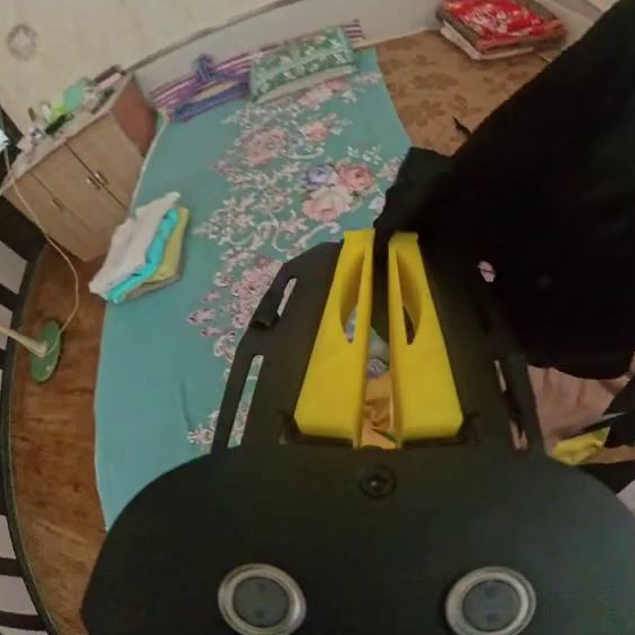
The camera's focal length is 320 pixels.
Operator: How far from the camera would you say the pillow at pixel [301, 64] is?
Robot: 5.1 feet.
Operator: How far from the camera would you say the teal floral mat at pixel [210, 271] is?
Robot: 4.4 feet.
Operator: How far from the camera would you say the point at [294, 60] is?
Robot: 5.2 feet.
